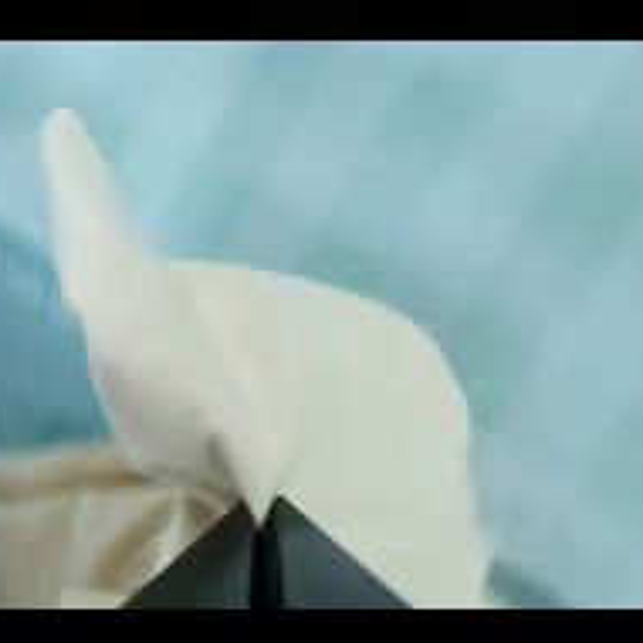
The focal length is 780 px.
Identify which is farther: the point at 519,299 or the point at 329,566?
the point at 519,299

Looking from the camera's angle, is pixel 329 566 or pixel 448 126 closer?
pixel 329 566

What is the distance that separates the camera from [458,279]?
1.120 ft

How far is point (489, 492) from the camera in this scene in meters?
0.320

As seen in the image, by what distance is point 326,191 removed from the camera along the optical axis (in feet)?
1.205

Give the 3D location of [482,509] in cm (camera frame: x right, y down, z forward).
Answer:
(6.5, 7.7, 31.9)

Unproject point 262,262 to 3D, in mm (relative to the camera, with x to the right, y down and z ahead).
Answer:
(-28, -28, 369)

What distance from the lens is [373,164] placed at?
0.363 m

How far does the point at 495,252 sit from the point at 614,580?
0.138 metres

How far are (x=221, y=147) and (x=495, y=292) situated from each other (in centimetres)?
15.3

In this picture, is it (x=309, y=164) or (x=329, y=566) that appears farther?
(x=309, y=164)

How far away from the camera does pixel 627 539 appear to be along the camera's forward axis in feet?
0.996

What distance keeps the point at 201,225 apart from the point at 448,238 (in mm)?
122

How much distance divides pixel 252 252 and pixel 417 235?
79 mm

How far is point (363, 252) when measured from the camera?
1.170 ft

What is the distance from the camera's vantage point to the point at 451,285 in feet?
1.121

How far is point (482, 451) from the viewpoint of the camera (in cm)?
32.4

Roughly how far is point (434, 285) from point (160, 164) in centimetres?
15.7

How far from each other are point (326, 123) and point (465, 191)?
0.246 feet

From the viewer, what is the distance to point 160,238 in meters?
0.387

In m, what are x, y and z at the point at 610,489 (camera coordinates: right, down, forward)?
(0.112, 0.065, 0.309)
